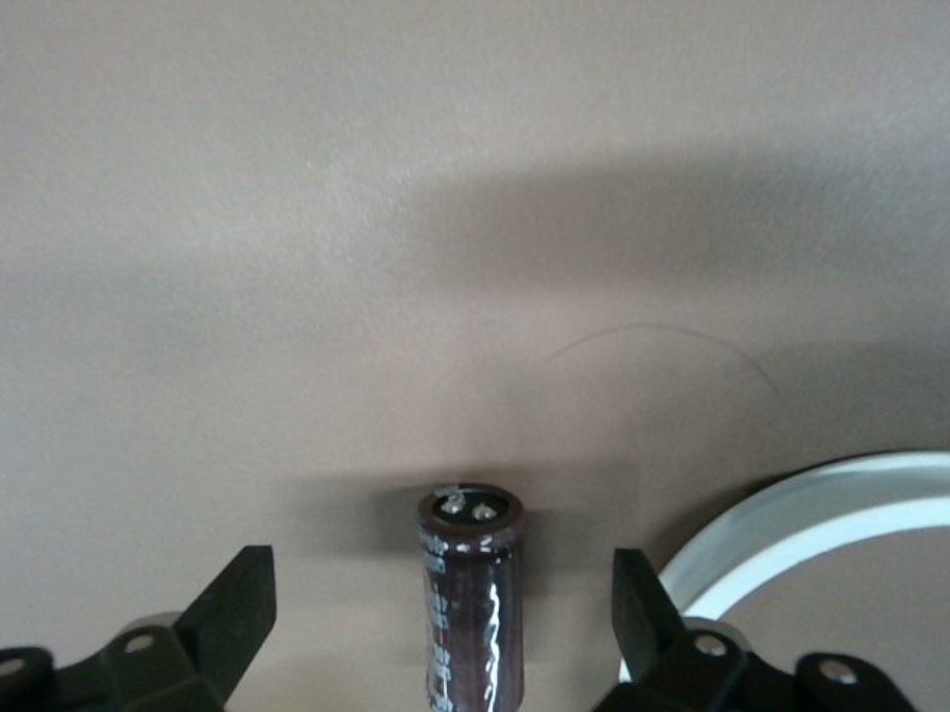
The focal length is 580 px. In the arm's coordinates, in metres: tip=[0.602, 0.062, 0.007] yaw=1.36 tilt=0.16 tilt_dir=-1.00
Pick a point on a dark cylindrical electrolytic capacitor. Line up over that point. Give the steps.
Dark cylindrical electrolytic capacitor: at (469, 522)
Going straight down, the gripper lands at: (443, 579)
Error right in the picture ≈ 0.009 m
Error up in the picture ≈ 0.021 m
Picture right, in the arm's axes = (cos(yaw), sin(yaw)) = (cos(1.36), sin(1.36)) = (0.209, 0.978)
Picture up, in the arm's axes = (-sin(yaw), cos(yaw)) = (-0.978, 0.209)
Move = error right · picture right + error up · picture up = 0.009 · (0.209, 0.978) + 0.021 · (-0.978, 0.209) = (-0.019, 0.013) m
New position = tip + move = (0.602, 0.062) + (-0.019, 0.013) = (0.583, 0.075) m
Length of the move = √((-0.019)² + 0.013²) = 0.023 m
Lined up before moving (within 0.02 m)? 0.023 ≥ 0.02, so no
